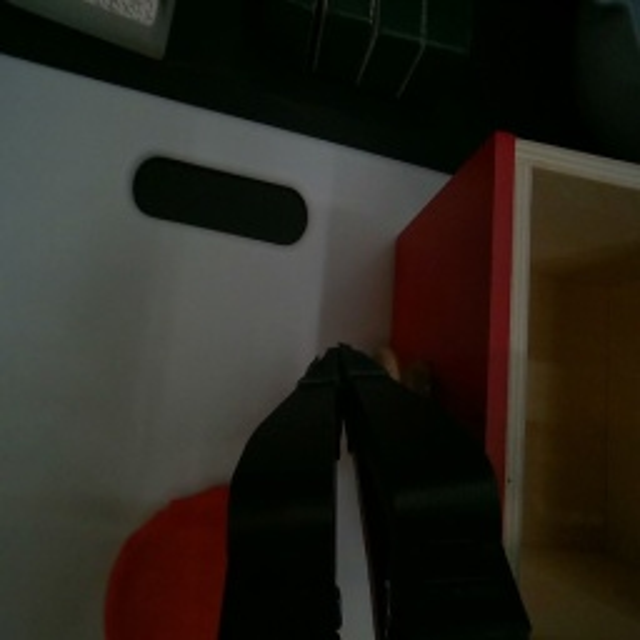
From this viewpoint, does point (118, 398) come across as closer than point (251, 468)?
No

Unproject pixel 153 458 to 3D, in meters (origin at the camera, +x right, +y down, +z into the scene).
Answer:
(-0.074, 0.047, 0.176)

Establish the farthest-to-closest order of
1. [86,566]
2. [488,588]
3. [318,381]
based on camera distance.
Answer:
[86,566] > [318,381] > [488,588]

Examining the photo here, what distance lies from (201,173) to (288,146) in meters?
0.046

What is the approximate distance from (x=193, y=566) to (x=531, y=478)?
174mm

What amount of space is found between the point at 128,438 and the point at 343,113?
164 mm

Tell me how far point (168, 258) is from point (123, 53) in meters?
0.085

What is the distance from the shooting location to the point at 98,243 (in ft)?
0.592

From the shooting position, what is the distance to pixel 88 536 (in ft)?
0.559

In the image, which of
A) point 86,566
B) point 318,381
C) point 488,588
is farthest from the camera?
point 86,566

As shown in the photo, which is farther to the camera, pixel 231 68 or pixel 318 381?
pixel 231 68

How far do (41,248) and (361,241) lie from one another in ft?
0.498

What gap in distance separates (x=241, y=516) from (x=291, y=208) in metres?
0.148

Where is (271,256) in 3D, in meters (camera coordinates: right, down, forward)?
(-0.023, -0.024, 0.197)

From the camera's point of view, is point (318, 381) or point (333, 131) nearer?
point (318, 381)

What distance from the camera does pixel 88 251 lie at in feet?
0.589

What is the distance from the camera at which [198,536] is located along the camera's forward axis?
178 mm

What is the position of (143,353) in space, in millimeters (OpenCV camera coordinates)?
(-80, 11, 179)

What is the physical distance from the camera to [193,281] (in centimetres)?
18.7

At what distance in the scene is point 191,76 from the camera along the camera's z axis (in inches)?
7.95

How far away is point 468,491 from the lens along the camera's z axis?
7.1 centimetres

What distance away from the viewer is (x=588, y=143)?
236mm

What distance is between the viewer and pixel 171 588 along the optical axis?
17.3 cm
